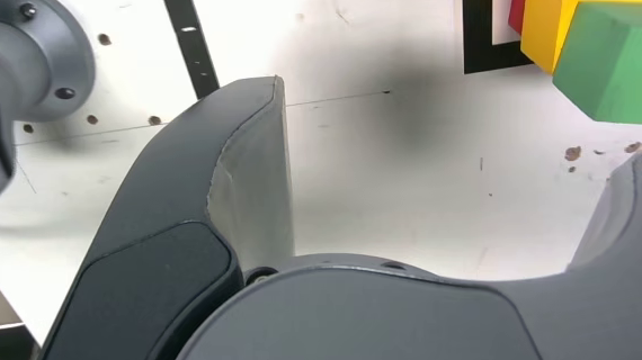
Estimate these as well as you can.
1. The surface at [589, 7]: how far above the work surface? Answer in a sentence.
The surface at [589, 7] is 88 mm above the work surface.
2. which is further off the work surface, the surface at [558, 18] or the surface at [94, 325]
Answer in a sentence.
Of the surface at [558, 18] and the surface at [94, 325], the surface at [94, 325] is higher.
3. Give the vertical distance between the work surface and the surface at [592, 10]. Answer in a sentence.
The surface at [592, 10] is 90 mm above the work surface.
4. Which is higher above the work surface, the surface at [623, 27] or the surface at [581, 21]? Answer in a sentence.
Of the surface at [623, 27] and the surface at [581, 21], the surface at [623, 27] is higher.
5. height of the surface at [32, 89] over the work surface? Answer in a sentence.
The surface at [32, 89] is 40 mm above the work surface.
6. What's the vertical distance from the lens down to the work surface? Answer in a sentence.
The camera is 288 mm above the work surface.
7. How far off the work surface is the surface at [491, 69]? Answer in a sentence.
Measured up from the work surface, the surface at [491, 69] is at 0 mm.
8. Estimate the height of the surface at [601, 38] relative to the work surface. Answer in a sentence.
Measured up from the work surface, the surface at [601, 38] is at 102 mm.
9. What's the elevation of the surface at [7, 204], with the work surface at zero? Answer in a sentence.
The surface at [7, 204] is 0 mm above the work surface.
